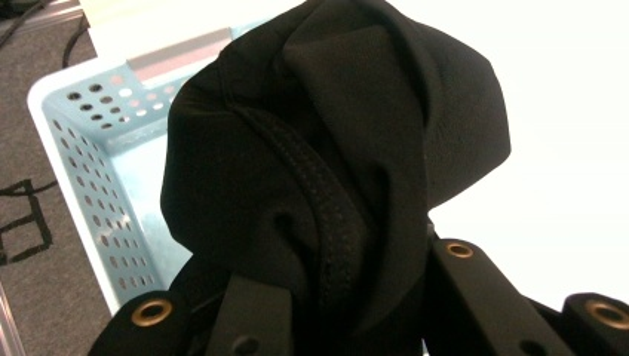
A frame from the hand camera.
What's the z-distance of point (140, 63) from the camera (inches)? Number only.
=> 9.4
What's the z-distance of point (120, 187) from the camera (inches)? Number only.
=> 11.2
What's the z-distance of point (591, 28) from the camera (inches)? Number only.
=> 16.4
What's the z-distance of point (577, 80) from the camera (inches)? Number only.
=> 15.5
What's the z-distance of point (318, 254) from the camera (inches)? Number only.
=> 2.7
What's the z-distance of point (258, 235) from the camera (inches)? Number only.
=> 2.7
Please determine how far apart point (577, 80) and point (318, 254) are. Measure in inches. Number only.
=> 18.9
